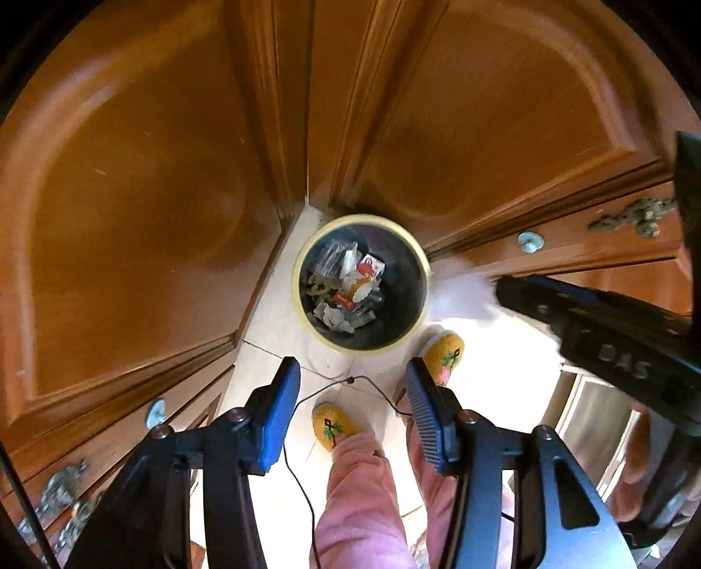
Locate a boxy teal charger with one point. I don't see the boxy teal charger anywhere in the frame.
Find the pale tiled floor. Give the pixel, then the depth in inches. (263,324), 25 in
